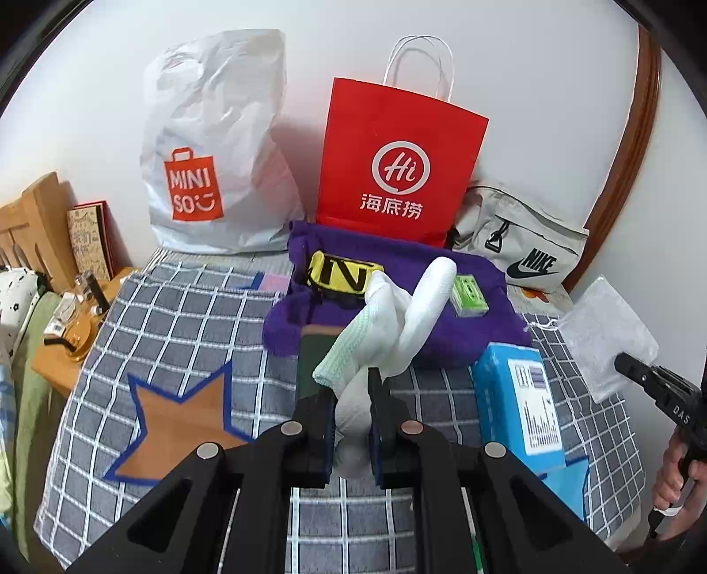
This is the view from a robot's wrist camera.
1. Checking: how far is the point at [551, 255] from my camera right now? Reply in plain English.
423 mm from the camera.
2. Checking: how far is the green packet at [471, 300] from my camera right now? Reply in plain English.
372 mm from the camera.
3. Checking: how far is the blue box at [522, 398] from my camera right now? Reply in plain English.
234 mm from the camera.
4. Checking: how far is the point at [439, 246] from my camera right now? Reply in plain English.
446 mm from the camera.
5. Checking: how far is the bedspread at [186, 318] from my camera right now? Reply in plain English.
294 mm from the camera.
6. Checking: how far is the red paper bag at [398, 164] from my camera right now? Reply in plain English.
343 mm from the camera.
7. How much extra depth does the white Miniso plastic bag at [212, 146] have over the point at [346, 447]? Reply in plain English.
The white Miniso plastic bag at [212, 146] is farther by 136 mm.
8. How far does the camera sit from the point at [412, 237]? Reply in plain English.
Close to 433 mm.
